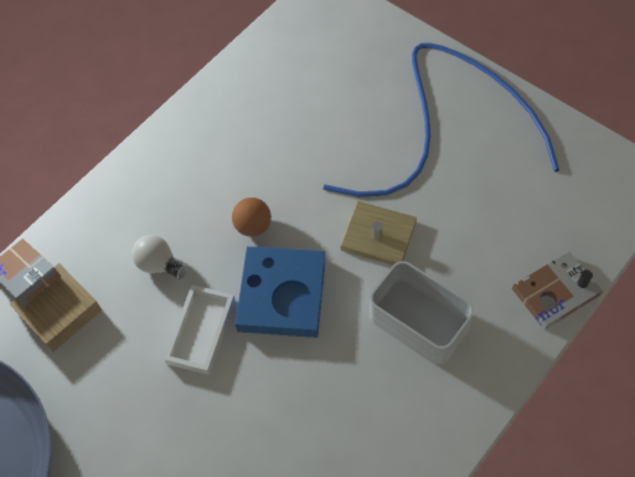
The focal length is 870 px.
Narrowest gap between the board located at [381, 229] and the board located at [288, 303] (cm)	2cm
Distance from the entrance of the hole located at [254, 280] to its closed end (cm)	1cm
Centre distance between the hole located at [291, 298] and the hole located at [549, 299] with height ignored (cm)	24cm
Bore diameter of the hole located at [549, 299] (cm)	2cm
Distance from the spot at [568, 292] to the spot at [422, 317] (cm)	14cm
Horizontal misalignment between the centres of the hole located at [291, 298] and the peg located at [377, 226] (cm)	11cm
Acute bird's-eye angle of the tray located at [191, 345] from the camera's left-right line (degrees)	74°
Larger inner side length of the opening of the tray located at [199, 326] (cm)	7cm
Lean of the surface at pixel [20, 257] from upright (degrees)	66°
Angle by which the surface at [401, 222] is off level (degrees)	0°
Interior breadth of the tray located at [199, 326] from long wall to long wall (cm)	3cm
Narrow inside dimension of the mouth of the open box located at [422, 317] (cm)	5cm
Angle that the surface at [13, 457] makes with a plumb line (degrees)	90°
